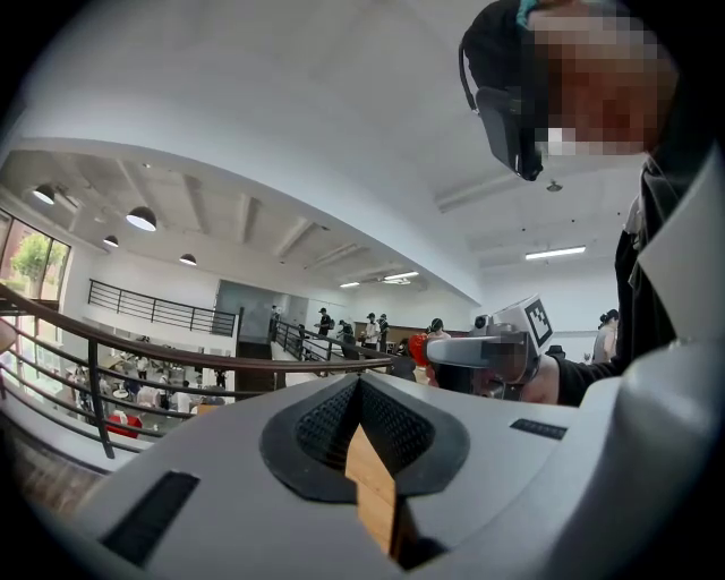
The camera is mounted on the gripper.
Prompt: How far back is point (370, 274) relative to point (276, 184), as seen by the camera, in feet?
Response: 13.8 ft

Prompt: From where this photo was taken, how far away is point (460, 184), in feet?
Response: 5.9 ft

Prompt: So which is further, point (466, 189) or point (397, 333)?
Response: Point (397, 333)

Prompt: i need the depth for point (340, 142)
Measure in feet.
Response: 3.8 ft

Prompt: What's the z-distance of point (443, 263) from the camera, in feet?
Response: 6.7 ft

